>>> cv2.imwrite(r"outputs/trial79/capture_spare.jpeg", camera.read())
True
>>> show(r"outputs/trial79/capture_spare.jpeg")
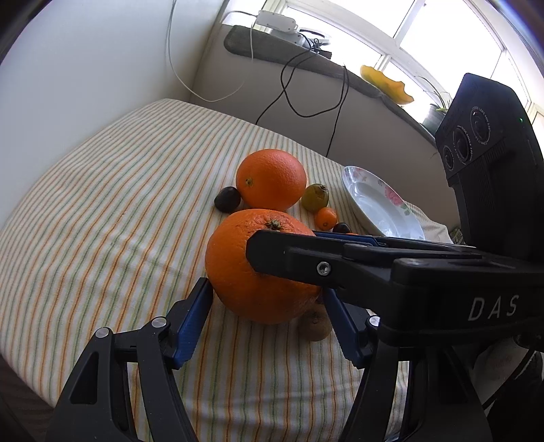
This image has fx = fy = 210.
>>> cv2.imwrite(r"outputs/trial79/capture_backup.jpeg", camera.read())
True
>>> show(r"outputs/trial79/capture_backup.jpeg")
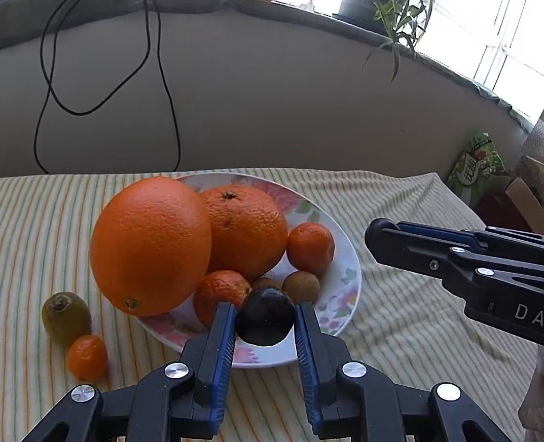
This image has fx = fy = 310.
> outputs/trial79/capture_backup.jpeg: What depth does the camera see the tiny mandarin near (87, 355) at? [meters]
The tiny mandarin near (87, 355) lies at roughly 0.139 meters from the camera.
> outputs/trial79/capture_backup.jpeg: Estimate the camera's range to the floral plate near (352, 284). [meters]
The floral plate near (352, 284) lies at roughly 0.215 meters from the camera.
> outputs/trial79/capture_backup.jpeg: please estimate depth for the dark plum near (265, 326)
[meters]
In camera coordinates, the dark plum near (265, 326) has a depth of 0.112 meters.
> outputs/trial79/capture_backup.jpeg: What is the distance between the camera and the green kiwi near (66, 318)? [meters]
The depth of the green kiwi near (66, 318) is 0.146 meters.
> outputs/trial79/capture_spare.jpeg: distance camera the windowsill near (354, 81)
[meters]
The depth at the windowsill near (354, 81) is 0.408 meters.
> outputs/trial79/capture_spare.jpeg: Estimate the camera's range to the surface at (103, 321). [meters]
Along the camera's viewing axis, the surface at (103, 321) is 0.089 meters out.
